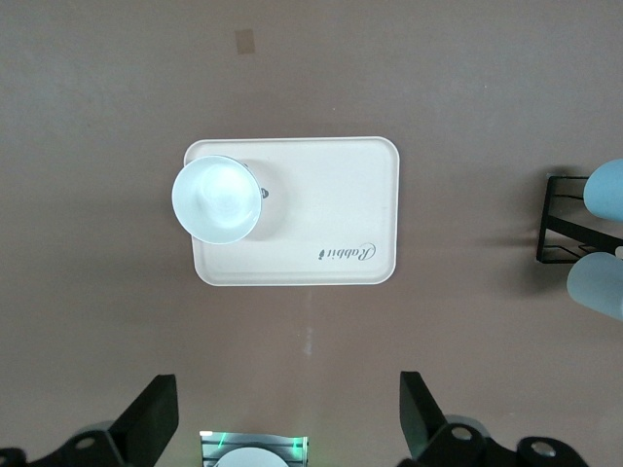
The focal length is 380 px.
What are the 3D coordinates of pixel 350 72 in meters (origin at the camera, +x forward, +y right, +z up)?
(0.511, 0.049, 0.225)

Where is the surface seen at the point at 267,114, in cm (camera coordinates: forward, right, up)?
(52.7, -6.6, 17.3)

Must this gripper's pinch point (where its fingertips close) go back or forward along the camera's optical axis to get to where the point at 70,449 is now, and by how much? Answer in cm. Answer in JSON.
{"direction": "back", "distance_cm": 6.3}

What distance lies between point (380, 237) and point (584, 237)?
0.853 feet

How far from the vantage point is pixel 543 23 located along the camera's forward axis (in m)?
0.492

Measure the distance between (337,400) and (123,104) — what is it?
0.573 metres

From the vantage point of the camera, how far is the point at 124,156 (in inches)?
21.43

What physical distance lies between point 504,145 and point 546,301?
10.22 inches

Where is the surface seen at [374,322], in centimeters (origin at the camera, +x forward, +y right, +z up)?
(60.8, 9.6, -13.7)

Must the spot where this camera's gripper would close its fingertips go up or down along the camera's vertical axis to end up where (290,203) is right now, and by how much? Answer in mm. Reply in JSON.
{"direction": "up", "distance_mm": 112}

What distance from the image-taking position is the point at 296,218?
1.849 feet

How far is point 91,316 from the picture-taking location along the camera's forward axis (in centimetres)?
61.2

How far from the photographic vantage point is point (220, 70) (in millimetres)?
513

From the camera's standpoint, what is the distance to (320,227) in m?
0.566

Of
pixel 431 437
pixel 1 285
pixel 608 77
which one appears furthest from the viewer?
pixel 1 285

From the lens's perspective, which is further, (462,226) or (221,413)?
(221,413)

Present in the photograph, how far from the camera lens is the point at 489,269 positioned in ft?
1.912

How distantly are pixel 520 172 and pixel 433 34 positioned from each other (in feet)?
0.753

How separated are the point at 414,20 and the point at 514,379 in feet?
1.910

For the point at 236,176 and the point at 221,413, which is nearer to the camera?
the point at 236,176

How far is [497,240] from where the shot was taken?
570 millimetres

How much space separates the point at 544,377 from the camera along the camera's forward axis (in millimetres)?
631

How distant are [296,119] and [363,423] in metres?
0.523

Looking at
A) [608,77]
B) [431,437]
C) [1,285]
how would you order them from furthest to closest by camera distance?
[1,285]
[608,77]
[431,437]

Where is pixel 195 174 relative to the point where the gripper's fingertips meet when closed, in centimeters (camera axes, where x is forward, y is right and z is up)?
(34.6, -15.1, 14.8)

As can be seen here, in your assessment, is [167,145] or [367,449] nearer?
[167,145]

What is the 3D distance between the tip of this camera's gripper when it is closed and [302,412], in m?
0.547
